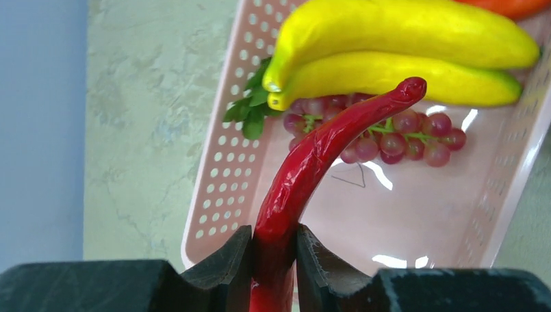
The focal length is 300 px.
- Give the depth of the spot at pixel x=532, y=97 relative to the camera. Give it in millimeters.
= 166
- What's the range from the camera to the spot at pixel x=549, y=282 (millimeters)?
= 195
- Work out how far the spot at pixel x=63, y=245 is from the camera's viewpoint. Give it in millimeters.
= 521
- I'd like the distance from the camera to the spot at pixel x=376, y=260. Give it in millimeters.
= 256
